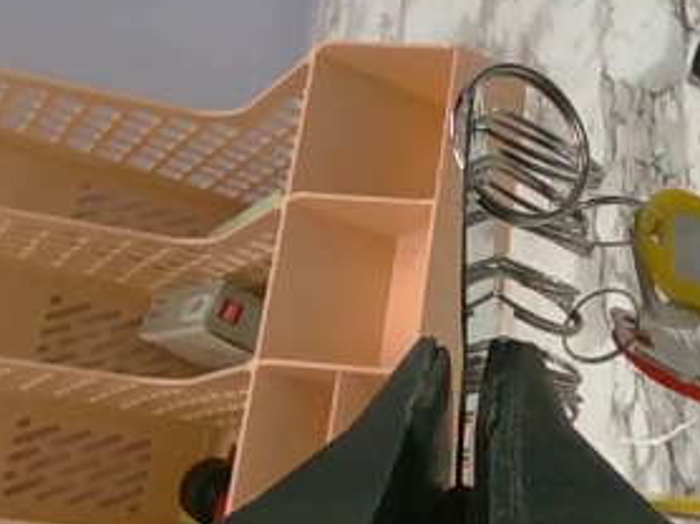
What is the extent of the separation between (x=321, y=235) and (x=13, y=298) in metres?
0.271

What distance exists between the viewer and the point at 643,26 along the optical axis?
1.357 feet

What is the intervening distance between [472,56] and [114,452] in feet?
1.204

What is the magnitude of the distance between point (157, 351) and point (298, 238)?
257mm

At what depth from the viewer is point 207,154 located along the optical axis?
66.5cm

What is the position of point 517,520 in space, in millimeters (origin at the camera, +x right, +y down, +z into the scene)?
(14, 21, 80)

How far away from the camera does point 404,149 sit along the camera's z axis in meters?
0.518

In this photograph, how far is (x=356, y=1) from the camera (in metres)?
0.735

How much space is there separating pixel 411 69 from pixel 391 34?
0.163m

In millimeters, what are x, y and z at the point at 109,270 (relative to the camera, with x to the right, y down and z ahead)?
(-149, 5, 663)

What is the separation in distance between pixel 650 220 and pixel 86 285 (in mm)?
566

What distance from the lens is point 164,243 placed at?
597 mm

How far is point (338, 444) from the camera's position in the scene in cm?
10.3

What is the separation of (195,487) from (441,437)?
548 mm

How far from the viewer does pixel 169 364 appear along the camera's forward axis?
70.0cm

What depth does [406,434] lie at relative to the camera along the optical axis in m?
0.103

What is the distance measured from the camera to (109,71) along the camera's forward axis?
73.9 centimetres

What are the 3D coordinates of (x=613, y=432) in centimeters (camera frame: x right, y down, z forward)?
(9.9, 6.4, 36.4)
